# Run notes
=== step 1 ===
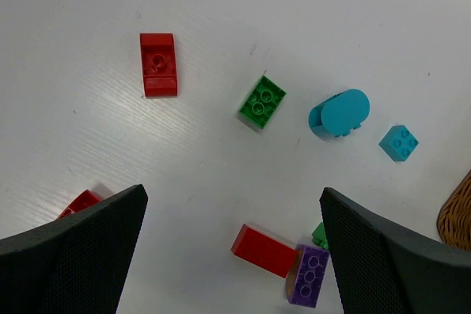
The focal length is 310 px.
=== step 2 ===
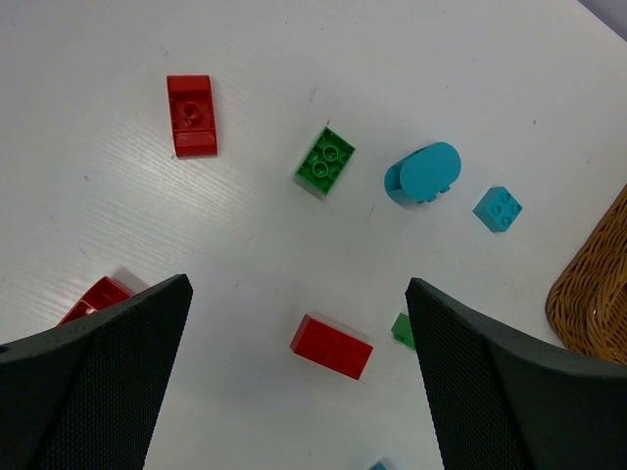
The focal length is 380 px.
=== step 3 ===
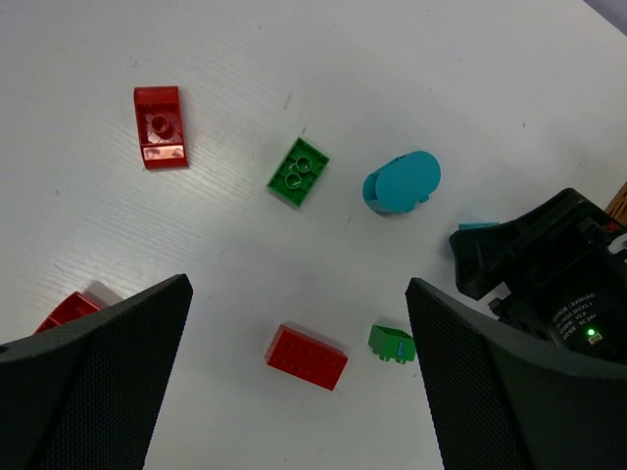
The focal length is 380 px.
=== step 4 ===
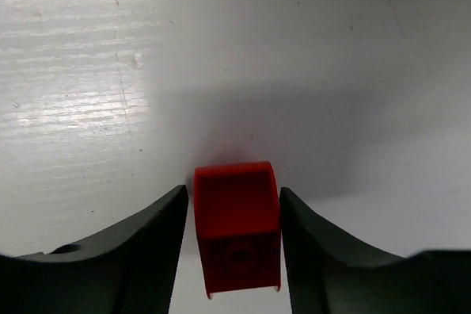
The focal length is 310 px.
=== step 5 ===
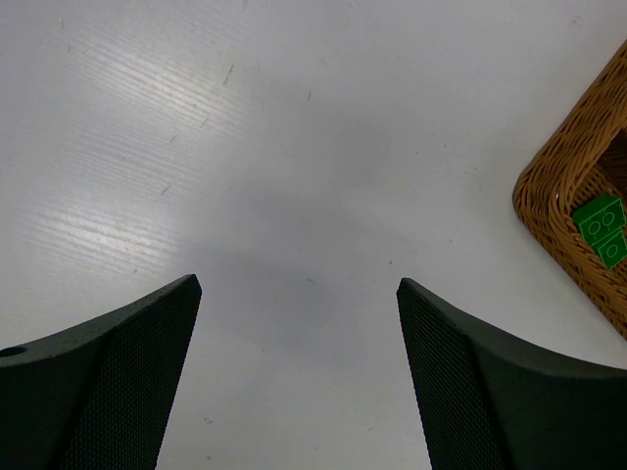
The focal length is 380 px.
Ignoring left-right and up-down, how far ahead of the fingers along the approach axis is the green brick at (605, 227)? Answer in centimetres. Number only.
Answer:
15.8
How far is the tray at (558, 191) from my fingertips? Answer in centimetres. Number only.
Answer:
26.8
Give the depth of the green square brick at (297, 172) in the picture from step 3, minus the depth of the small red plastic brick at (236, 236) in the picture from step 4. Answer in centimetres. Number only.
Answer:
19.5
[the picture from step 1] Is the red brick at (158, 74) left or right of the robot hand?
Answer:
left
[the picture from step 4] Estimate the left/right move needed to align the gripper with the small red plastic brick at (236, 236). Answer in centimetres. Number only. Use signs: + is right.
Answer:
0.3
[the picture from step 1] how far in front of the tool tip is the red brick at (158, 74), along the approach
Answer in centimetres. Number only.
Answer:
16.8
